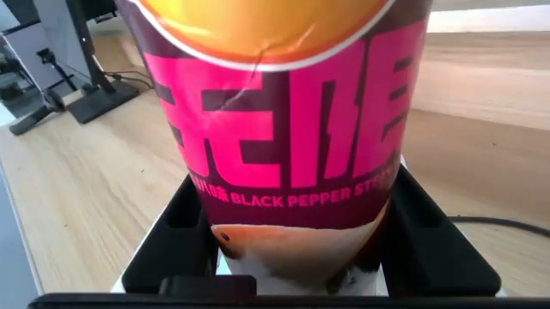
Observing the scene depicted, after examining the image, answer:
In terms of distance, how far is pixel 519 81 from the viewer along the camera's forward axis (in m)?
0.321

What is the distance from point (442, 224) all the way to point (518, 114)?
36.3 cm

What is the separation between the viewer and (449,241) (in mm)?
74

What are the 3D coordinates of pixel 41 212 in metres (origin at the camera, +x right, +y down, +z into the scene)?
(-0.396, 0.099, 0.476)

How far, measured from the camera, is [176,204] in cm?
8.9

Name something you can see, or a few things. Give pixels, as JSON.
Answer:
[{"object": "can", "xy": [284, 129]}]

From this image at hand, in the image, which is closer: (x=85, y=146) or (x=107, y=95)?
(x=85, y=146)

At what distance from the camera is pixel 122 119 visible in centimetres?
71.7

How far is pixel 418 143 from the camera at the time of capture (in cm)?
37.8

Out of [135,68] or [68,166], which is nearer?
[68,166]

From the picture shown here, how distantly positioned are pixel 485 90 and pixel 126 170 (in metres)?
0.570

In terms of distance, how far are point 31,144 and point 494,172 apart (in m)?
0.975

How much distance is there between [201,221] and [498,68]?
1.284 feet

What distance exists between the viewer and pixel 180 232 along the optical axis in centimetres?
7.9

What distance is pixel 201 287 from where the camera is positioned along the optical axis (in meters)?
0.061

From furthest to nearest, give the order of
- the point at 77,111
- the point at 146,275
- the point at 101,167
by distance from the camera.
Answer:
the point at 77,111 → the point at 101,167 → the point at 146,275

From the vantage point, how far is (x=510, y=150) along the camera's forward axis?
1.099ft

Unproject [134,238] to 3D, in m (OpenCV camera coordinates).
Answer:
(-0.189, 0.113, 0.378)
